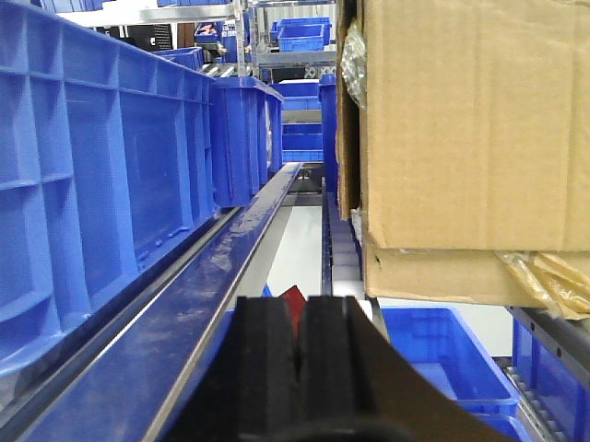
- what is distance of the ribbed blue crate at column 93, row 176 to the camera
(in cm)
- 28.4 centimeters.
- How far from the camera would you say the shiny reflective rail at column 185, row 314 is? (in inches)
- 11.2 inches.
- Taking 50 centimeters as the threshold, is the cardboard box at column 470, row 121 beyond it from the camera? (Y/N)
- N.
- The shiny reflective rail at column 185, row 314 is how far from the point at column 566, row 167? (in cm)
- 23.8 centimeters.
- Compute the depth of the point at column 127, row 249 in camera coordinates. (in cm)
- 32.3 centimeters.
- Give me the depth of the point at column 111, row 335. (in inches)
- 10.9 inches.
